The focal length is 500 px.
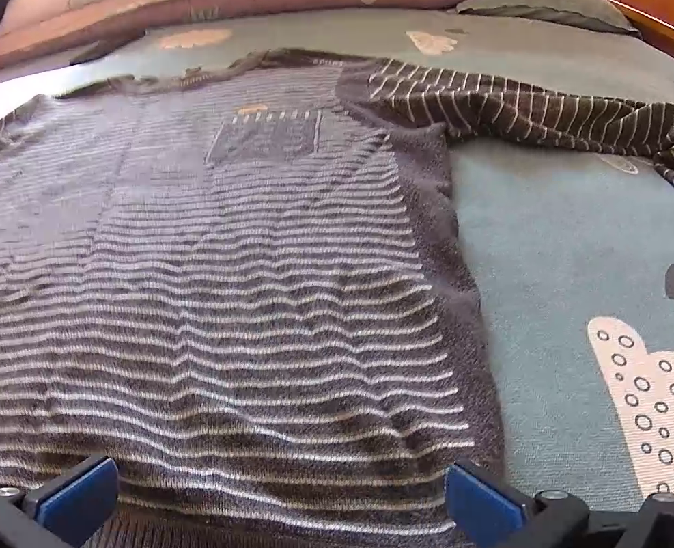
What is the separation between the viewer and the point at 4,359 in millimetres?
232

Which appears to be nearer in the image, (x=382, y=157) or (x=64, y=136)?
(x=382, y=157)

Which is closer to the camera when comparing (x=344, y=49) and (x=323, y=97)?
(x=323, y=97)

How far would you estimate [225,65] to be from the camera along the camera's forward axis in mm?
616

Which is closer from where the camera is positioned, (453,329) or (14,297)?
(453,329)

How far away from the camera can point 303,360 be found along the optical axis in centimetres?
22.6

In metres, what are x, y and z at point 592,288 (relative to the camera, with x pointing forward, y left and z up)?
(0.266, -0.147, -0.004)

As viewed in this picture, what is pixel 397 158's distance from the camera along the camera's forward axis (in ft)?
1.222

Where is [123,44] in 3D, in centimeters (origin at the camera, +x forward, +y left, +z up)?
(82.1, 38.1, 44.1)

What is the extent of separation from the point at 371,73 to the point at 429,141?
200mm

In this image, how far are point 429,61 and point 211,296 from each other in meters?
0.468

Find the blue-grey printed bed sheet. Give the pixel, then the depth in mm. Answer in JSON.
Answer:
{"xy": [608, 257], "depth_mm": 288}

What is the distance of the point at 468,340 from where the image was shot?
0.222 m

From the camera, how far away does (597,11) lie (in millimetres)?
892

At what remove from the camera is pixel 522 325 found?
0.247 metres

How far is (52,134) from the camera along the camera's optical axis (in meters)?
0.483

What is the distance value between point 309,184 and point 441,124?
116 mm

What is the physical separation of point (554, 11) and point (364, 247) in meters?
0.927
